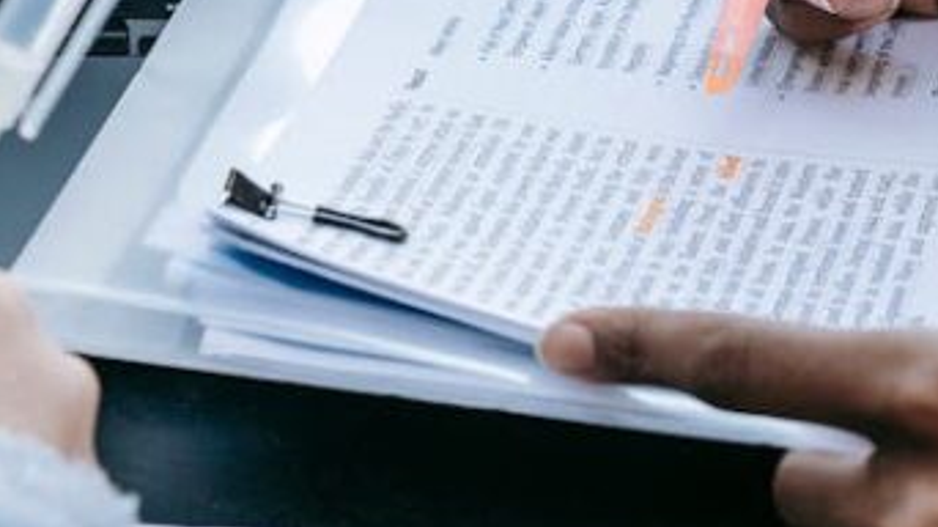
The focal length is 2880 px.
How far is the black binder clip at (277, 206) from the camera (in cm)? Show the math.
Edges: (223, 186), (401, 244)
Real size ≈ 4.7 cm
Apparent size = √((401 − 223)² + (244 − 186)²) = 187 px
Distance from the camera = focal length × real size ÷ apparent size = 2880 × 4.7 ÷ 187 = 72.4 cm
